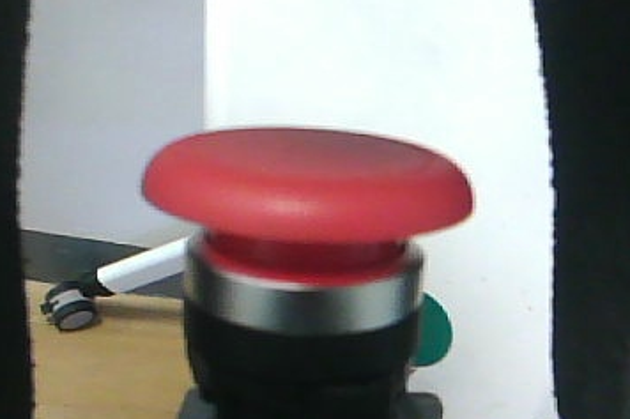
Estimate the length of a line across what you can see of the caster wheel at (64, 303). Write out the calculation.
True size ≈ 7.8 cm
Endpoints: (51, 288), (86, 327)
Size in pixels = √((86 − 51)² + (327 − 288)²) = 52 px
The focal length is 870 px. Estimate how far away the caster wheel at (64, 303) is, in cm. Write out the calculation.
Distance from the camera = focal length × true size / size in pixels = 870 × 7.8 / 52 = 130.5 cm
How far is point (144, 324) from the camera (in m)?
1.332
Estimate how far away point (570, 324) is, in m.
0.121
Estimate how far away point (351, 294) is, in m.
0.096
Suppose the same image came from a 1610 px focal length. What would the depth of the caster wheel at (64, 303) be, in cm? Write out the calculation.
Distance from the camera = focal length × true size / size in pixels = 1610 × 7.8 / 52 = 241.5 cm
